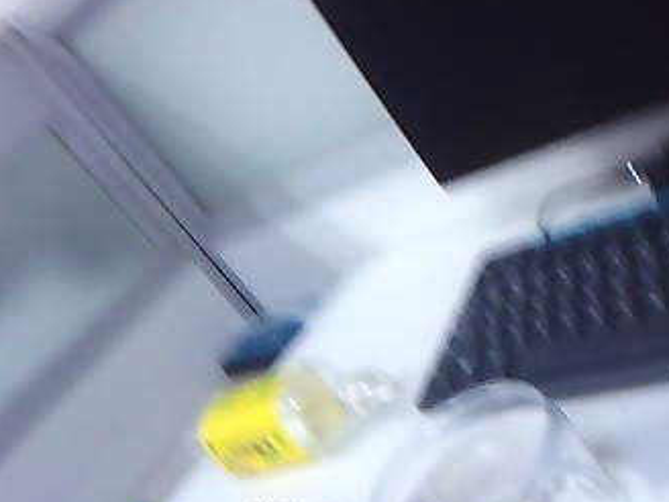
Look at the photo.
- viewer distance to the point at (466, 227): 32.7 inches
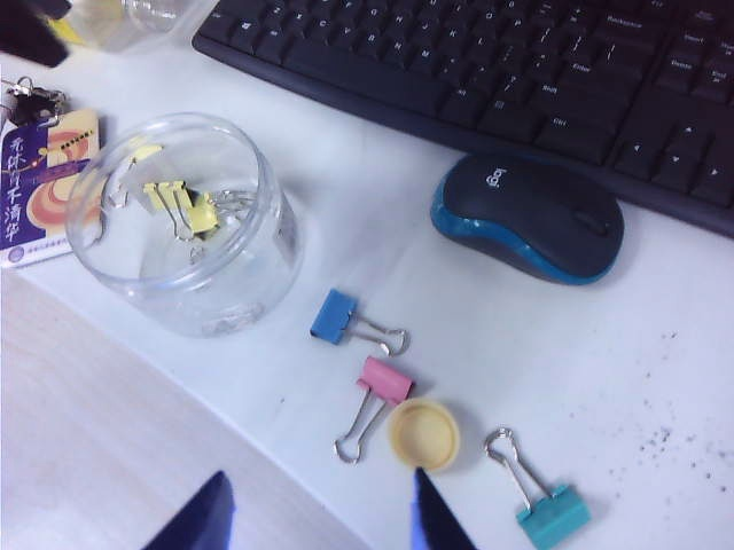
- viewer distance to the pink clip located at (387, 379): 9.9 inches
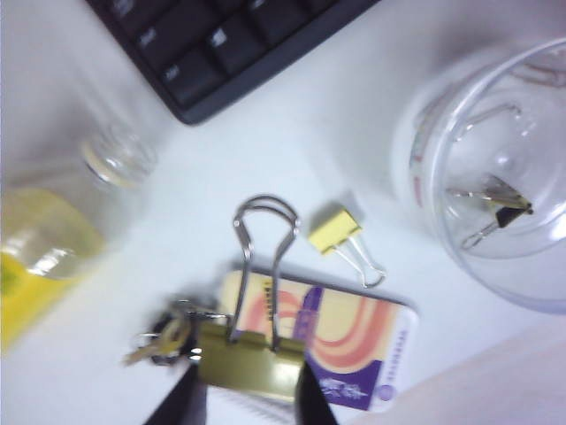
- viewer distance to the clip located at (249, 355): 3.6 inches
